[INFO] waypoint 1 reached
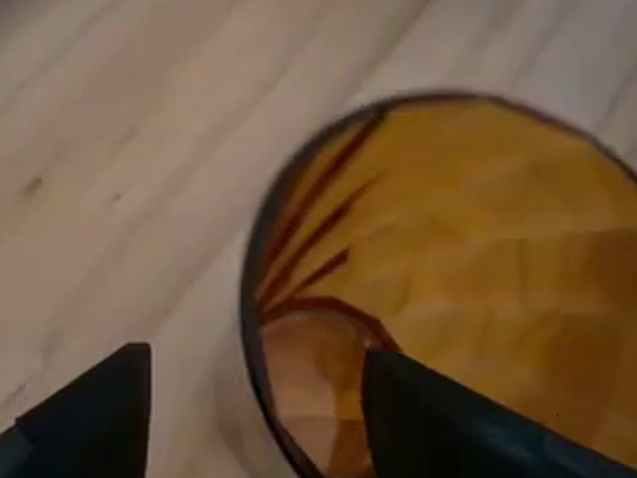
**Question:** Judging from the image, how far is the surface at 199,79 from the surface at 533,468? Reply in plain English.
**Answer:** Straight-line distance, the surface at 199,79 to the surface at 533,468: 208 mm.

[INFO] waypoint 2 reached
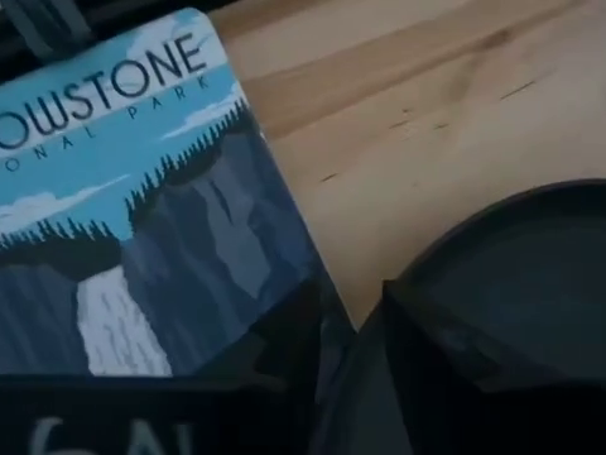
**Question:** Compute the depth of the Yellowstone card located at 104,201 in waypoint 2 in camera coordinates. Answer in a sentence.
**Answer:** The depth of the Yellowstone card located at 104,201 in waypoint 2 is 179 mm.

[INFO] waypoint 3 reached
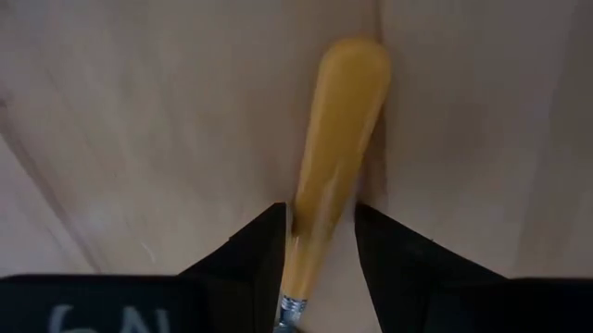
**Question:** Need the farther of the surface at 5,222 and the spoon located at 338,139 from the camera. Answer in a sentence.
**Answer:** Comparing the surface at 5,222 with the spoon located at 338,139, the object at greater depth is the surface at 5,222.

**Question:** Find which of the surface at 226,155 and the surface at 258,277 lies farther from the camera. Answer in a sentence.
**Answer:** Between the surface at 226,155 and the surface at 258,277, the one lying at greater depth is the surface at 226,155.

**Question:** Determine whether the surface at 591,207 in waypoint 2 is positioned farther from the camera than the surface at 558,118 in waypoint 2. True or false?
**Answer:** false

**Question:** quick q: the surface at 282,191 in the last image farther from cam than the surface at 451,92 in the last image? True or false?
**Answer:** true

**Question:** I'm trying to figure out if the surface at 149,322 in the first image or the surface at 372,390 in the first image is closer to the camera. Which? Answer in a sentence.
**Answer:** Comparing the surface at 149,322 in the first image and the surface at 372,390 in the first image, the smaller distance from the camera belongs to the surface at 372,390 in the first image.

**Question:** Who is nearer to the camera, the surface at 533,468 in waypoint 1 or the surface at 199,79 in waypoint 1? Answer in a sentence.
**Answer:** Looking at the surface at 533,468 in waypoint 1 and the surface at 199,79 in waypoint 1, what sits nearer the lens is the surface at 533,468 in waypoint 1.

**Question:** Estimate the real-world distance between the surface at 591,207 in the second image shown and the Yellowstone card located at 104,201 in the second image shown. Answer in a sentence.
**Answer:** The direct distance between the surface at 591,207 in the second image shown and the Yellowstone card located at 104,201 in the second image shown works out to 218 mm.

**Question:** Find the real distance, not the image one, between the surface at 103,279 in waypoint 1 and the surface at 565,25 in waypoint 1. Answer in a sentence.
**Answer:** The real-world distance between the surface at 103,279 in waypoint 1 and the surface at 565,25 in waypoint 1 is approximately 232 mm.

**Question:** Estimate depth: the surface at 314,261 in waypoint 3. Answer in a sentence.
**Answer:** The z-distance from the camera to the surface at 314,261 in waypoint 3 is 116 mm.

